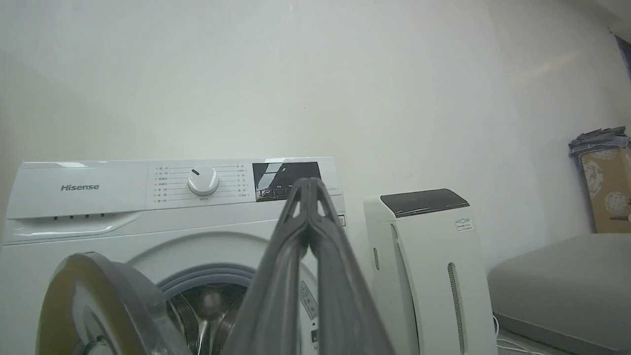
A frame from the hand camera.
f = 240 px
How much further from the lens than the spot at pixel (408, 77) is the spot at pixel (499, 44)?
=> 10.0 inches
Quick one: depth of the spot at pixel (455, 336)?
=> 30.4 inches
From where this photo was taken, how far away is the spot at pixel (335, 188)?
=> 22.2 inches
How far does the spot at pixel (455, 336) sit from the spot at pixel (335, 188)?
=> 27.4 inches
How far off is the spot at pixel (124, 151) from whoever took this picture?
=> 33.9 inches
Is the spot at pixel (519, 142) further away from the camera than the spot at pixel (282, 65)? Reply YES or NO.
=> YES
